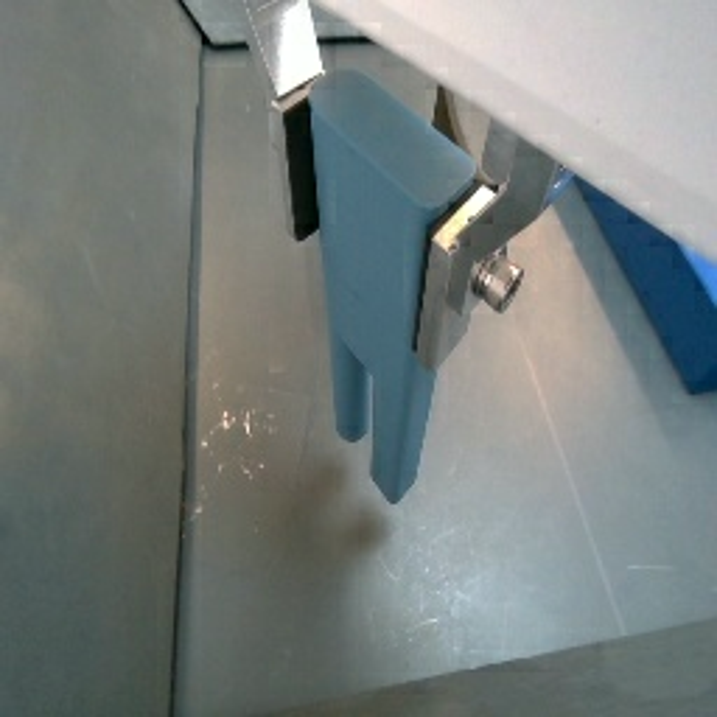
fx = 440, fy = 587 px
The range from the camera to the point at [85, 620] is 8 in.
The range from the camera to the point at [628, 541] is 11 in.
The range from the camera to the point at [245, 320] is 13 in.
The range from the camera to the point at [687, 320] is 12 in.
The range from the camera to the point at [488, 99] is 3 in.
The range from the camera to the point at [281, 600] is 10 in.
